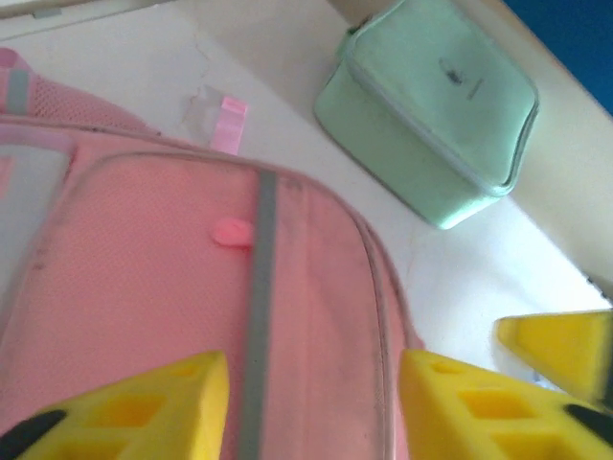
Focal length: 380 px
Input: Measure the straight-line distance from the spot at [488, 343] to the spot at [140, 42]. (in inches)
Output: 18.9 inches
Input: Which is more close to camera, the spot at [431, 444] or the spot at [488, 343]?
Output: The spot at [431, 444]
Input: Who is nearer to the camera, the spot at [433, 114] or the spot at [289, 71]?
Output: The spot at [433, 114]
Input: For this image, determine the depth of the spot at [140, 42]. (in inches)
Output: 14.8 inches
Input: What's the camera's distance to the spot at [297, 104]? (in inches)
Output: 16.9 inches
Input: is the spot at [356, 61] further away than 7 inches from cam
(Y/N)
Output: Y
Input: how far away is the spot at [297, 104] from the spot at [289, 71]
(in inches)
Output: 2.0 inches
